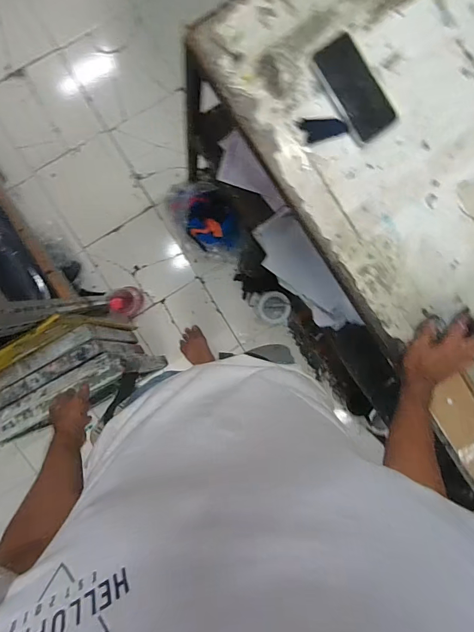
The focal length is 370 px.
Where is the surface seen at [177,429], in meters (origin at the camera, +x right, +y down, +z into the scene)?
(-0.052, 0.099, 0.321)

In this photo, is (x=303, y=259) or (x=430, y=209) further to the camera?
(x=303, y=259)

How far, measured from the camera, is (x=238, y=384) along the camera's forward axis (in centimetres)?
38.9

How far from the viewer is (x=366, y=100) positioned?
57.9cm

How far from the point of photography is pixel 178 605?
0.178 metres

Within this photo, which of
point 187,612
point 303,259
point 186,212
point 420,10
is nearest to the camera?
point 187,612

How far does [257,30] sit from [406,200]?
349 millimetres

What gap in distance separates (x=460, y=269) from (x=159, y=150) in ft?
3.410

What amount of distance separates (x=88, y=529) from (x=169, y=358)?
113.2 cm

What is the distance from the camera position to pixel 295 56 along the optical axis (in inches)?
22.42

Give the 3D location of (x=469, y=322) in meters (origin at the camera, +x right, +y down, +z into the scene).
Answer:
(0.378, 0.010, 0.599)

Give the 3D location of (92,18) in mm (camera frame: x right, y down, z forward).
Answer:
(-486, -999, 1239)

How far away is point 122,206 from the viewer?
1292mm

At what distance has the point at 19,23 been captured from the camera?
3.904 ft

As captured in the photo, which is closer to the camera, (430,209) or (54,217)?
(430,209)

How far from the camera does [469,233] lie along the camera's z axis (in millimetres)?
628

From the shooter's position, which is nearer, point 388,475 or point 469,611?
point 469,611

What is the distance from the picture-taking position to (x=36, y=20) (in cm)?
119.8

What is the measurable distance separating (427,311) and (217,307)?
83.9 centimetres

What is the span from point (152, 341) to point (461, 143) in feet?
3.496

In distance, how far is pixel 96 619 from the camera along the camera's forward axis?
0.178m

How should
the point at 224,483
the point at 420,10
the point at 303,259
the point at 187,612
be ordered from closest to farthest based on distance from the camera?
the point at 187,612 → the point at 224,483 → the point at 420,10 → the point at 303,259

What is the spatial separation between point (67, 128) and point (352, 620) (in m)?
1.461
